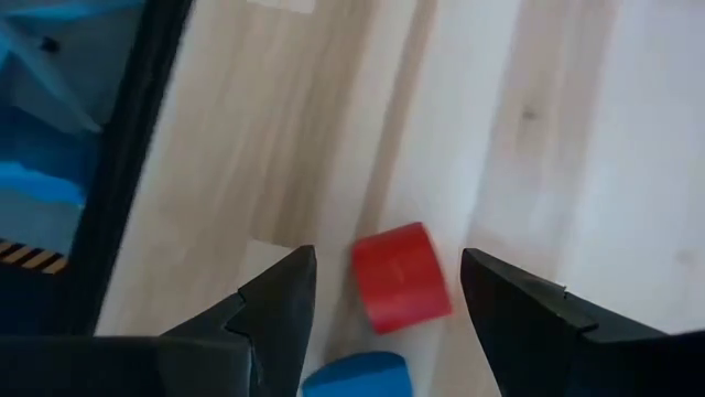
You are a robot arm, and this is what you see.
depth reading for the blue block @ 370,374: 12 centimeters.
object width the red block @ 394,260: 3 centimeters.
